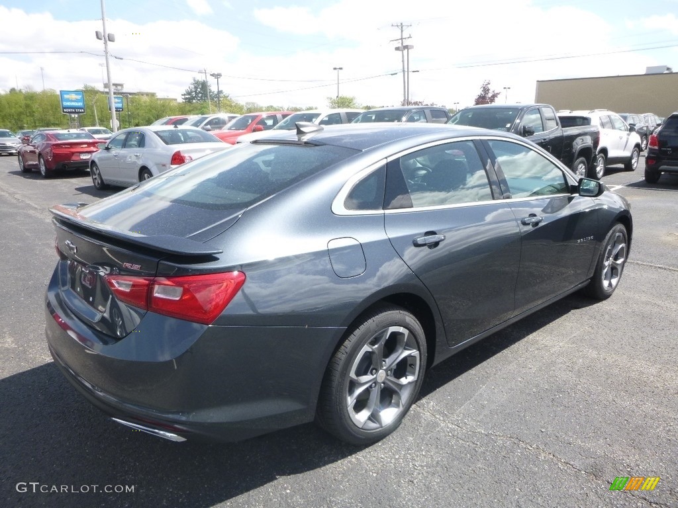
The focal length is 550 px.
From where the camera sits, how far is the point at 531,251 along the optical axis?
376 centimetres

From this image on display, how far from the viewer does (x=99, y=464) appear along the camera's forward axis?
2.76 meters

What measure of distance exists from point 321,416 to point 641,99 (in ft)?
185

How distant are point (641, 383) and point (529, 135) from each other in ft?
25.7

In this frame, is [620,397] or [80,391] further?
[620,397]

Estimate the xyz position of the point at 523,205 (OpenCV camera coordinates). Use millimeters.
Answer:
(1268, -335, 3785)

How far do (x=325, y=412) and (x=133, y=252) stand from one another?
1.18m

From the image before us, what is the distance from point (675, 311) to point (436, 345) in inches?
110

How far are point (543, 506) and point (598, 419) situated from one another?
0.91 metres

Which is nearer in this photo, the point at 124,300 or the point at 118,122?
the point at 124,300

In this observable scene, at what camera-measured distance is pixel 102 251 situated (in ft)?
8.25

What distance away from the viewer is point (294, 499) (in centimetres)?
253

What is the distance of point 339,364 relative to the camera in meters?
2.62

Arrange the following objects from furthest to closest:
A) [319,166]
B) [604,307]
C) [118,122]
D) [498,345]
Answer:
[118,122]
[604,307]
[498,345]
[319,166]

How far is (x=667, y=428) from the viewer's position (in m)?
3.04

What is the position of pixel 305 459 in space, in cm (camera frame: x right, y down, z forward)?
(-17, 105, 282)

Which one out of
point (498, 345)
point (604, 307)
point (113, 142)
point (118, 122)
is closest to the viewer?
point (498, 345)

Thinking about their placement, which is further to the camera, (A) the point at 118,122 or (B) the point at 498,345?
(A) the point at 118,122

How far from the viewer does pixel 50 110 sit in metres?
64.6

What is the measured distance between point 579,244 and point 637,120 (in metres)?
26.3

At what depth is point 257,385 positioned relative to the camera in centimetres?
239

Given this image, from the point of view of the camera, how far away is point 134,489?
2578mm

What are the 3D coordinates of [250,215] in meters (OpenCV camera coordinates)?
(-0.41, -0.18, 2.54)
